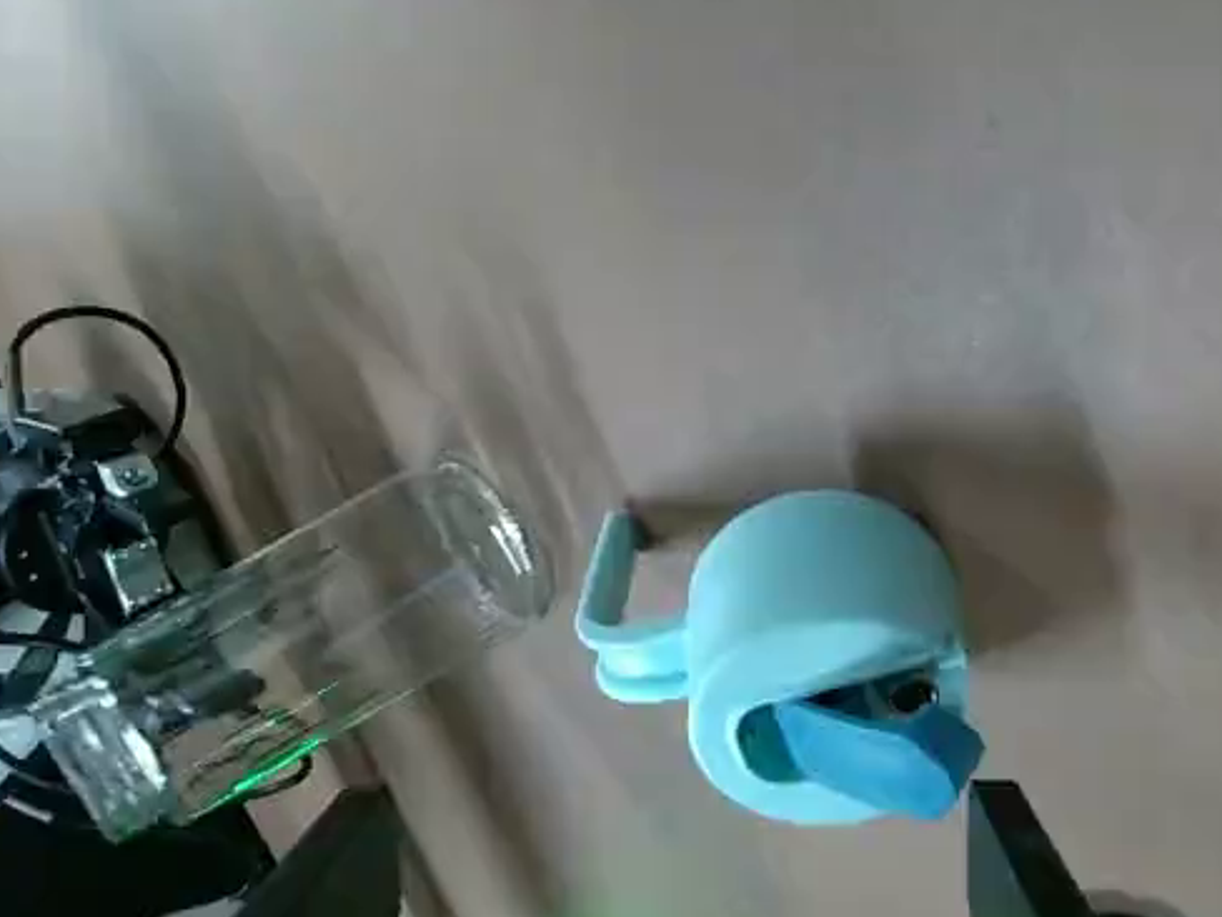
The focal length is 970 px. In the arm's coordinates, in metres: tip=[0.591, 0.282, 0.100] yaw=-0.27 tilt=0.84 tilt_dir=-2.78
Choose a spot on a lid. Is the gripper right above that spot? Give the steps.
Lid: pixel (820, 657)
Spot straight below the gripper: (884, 621)
Offset right in the picture ≈ -0.007 m
Offset up in the picture ≈ -0.007 m
Picture right, in the arm's axes = (cos(yaw), sin(yaw)) = (cos(-0.27), sin(-0.27)) = (0.964, -0.267)
Picture up, in the arm's axes = (-sin(yaw), cos(yaw)) = (0.267, 0.964)
Move = offset right * picture right + offset up * picture up = -0.007 * (0.964, -0.267) + (-0.007) * (0.267, 0.964) = (-0.009, -0.005) m
Goal = tip + move = (0.591, 0.282) + (-0.009, -0.005) = (0.582, 0.277) m
Distance to move = sqrt((-0.009)^2 + (-0.005)^2) = 0.010 m
Lined up (within 0.02 m)? 0.010 < 0.02, so yes
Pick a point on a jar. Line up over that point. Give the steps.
Jar: pixel (314, 625)
Spot straight below the gripper: (884, 621)
Offset right in the picture ≈ -0.199 m
Offset up in the picture ≈ -0.095 m
Picture right, in the arm's axes = (cos(yaw), sin(yaw)) = (cos(-0.27), sin(-0.27)) = (0.964, -0.267)
Picture up, in the arm's axes = (-sin(yaw), cos(yaw)) = (0.267, 0.964)
Move = offset right * picture right + offset up * picture up = -0.199 * (0.964, -0.267) + (-0.095) * (0.267, 0.964) = (-0.217, -0.038) m
Goal = tip + move = (0.591, 0.282) + (-0.217, -0.038) = (0.374, 0.244) m
Distance to move = sqrt((-0.217)^2 + (-0.038)^2) = 0.220 m
Already lined up (within 0.02 m)? 0.220 >= 0.02, so no
